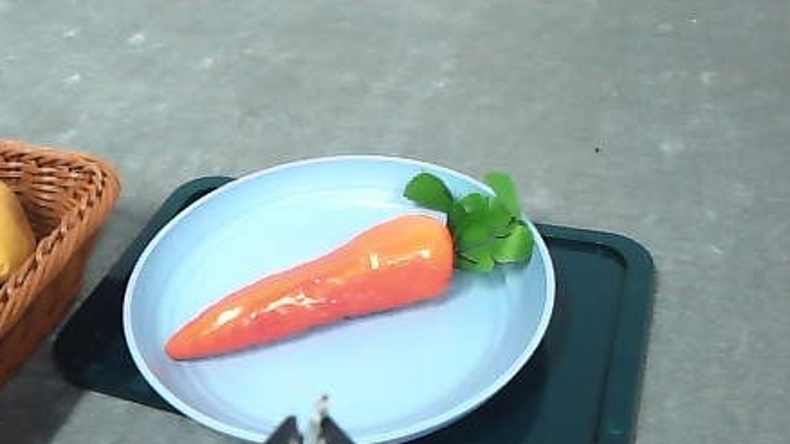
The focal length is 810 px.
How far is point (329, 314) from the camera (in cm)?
37.2
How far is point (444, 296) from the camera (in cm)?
39.1
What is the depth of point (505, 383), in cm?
32.0
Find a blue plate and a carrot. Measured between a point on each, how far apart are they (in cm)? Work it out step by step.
Blue plate: at (403, 372), depth ≈ 36.0 cm
Carrot: at (397, 264), depth ≈ 36.8 cm
Offset across the image ≈ 4.8 cm
Depth offset = 36.8 - 36.0 = 0.8 cm
Distance = sqrt(offset across the image^2 + depth offset^2) = sqrt(4.8^2 + 0.8^2) = 4.9 cm
